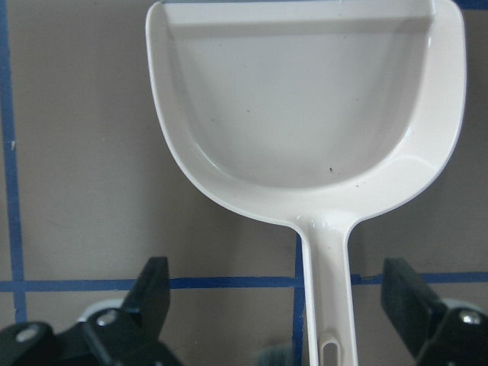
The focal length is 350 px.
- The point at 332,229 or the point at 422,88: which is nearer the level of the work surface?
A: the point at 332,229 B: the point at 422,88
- B
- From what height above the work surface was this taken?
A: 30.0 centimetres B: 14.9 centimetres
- A
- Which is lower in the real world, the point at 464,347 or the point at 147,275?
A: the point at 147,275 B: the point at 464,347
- A
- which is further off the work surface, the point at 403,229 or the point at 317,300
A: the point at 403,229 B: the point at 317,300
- B
